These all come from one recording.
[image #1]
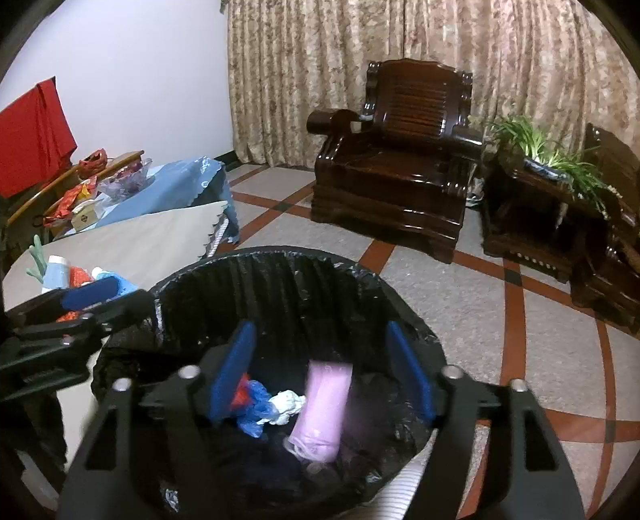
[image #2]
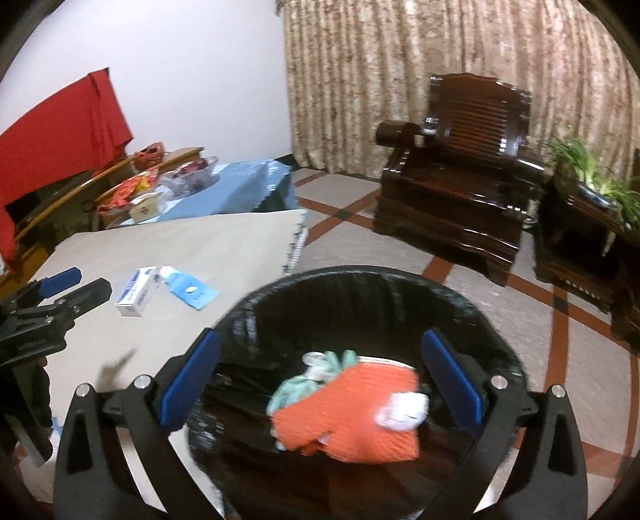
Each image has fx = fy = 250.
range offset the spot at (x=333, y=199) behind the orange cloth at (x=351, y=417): 1.57m
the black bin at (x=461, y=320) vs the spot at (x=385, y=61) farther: the spot at (x=385, y=61)
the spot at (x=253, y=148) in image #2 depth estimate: 2.20m
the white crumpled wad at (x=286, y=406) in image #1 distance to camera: 0.29m
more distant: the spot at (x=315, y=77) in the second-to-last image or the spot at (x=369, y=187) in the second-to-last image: the spot at (x=315, y=77) in the second-to-last image
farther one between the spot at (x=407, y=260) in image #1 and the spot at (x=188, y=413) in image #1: the spot at (x=407, y=260) in image #1
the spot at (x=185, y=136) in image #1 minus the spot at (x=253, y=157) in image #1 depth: -0.51m
